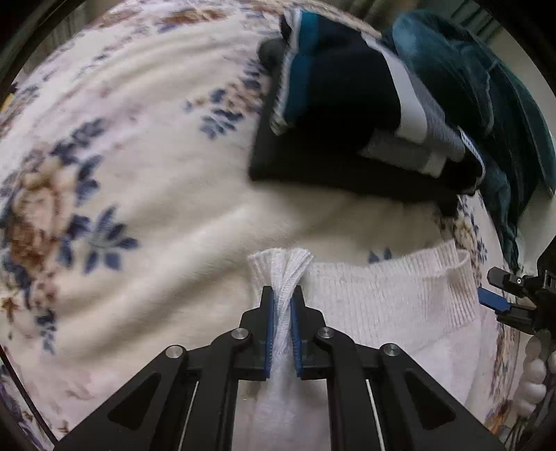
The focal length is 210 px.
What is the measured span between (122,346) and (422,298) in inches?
10.48

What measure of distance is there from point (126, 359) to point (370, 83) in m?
0.288

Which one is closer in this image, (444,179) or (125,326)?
(125,326)

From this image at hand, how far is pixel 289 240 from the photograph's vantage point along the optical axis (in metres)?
0.182

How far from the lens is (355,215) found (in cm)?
21.6

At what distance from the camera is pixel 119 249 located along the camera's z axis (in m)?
0.129

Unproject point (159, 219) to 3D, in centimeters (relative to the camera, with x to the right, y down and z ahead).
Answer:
(-9.8, -1.3, 14.9)

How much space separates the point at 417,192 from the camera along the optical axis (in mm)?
228

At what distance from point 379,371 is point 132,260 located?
16.8 cm

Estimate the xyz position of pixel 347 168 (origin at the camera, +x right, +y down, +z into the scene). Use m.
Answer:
(0.063, -0.065, 0.193)

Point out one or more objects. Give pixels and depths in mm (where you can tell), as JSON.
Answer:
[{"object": "teal garment", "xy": [487, 104]}, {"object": "white ribbed knit garment", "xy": [389, 305], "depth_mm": 166}, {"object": "floral blanket", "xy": [139, 194], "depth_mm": 146}]

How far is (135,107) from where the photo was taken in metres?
0.165

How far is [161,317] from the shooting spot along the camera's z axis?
127 millimetres

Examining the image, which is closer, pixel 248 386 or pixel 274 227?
pixel 248 386

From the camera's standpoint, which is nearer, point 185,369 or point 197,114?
point 185,369

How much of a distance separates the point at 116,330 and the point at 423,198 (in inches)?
14.23

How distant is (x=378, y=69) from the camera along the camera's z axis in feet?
0.427

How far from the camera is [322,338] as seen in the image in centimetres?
7.5
